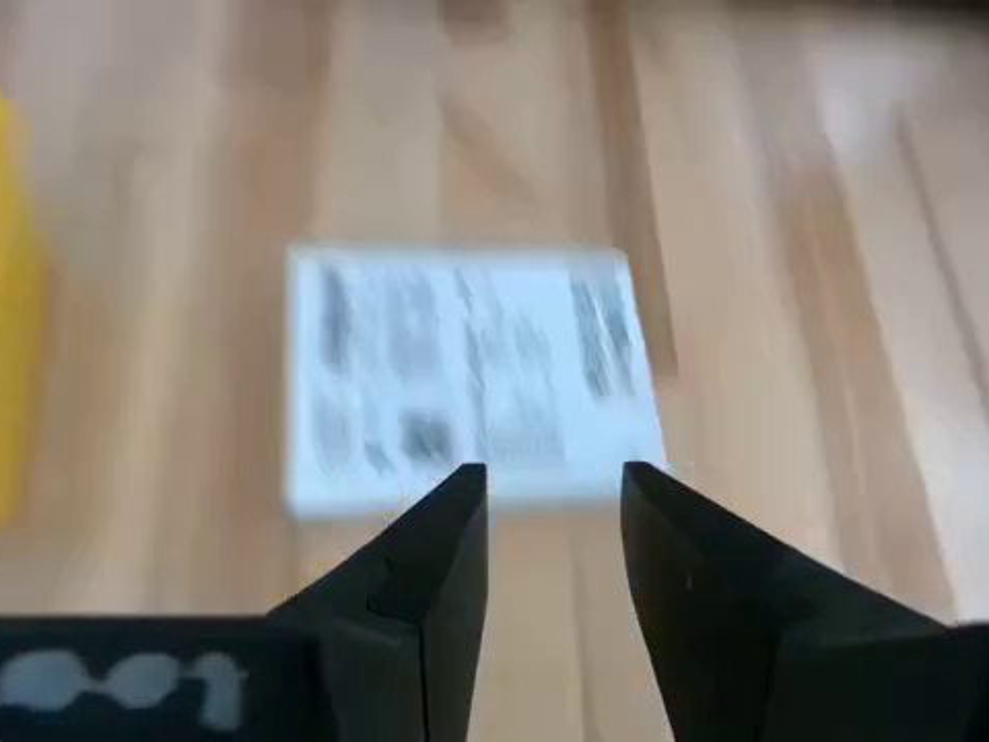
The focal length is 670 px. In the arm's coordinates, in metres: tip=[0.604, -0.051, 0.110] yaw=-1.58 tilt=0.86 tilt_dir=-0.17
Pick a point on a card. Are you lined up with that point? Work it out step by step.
Card: at (466, 382)
Where the gripper would land if lowered vertically: (474, 602)
Offset right in the picture ≈ -0.006 m
Offset up in the picture ≈ 0.064 m
Picture right, in the arm's axes = (cos(yaw), sin(yaw)) = (cos(-1.58), sin(-1.58)) = (-0.009, -1.000)
Picture up, in the arm's axes = (-sin(yaw), cos(yaw)) = (1.000, -0.009)
Move = offset right × picture right + offset up × picture up = -0.006 × (-0.009, -1.000) + 0.064 × (1.000, -0.009) = (0.064, 0.005) m
New position = tip + move = (0.604, -0.051) + (0.064, 0.005) = (0.668, -0.046) m
Length of the move = √(0.064² + 0.005²) = 0.064 m
Lined up (within 0.02 m)? 0.064 ≥ 0.02, so no
